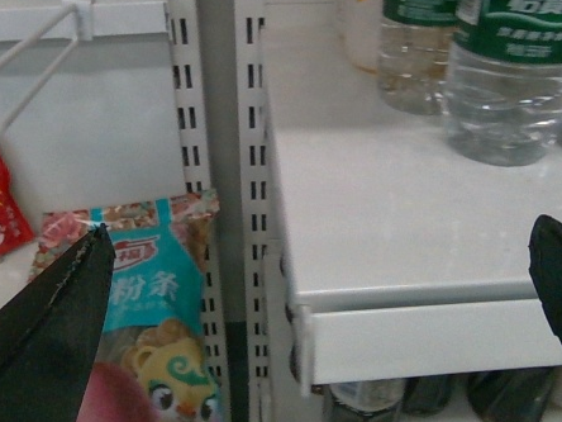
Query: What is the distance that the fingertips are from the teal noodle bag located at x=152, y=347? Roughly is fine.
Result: 36 cm.
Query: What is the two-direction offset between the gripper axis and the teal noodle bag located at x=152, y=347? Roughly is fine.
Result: Left: 10 cm and down: 29 cm.
